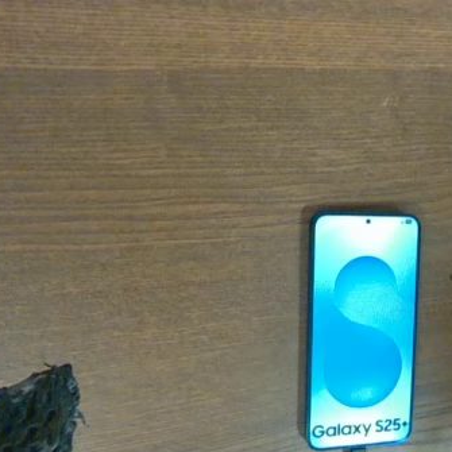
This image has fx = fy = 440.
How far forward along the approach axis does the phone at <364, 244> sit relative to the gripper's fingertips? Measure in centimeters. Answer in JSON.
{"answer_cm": 18.8}

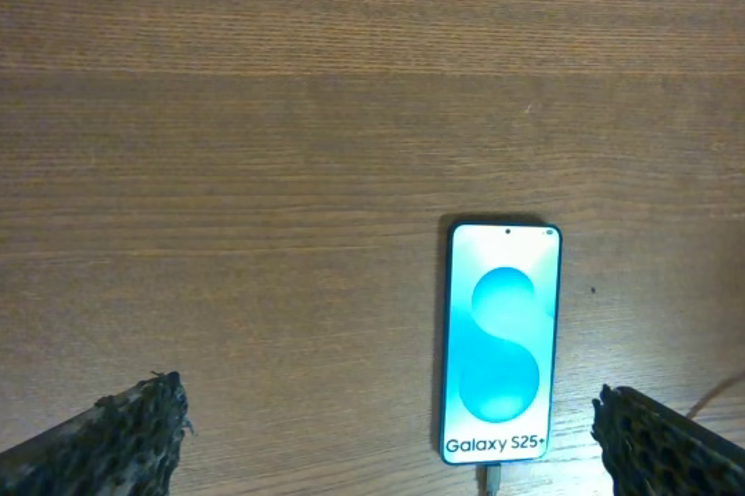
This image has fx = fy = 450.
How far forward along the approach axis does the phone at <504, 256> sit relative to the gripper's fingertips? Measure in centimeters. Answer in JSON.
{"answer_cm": 18.5}

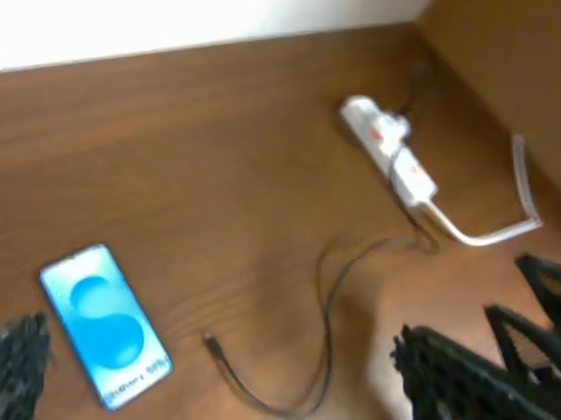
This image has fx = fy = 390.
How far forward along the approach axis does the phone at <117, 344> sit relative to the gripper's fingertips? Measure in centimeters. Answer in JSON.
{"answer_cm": 21.7}

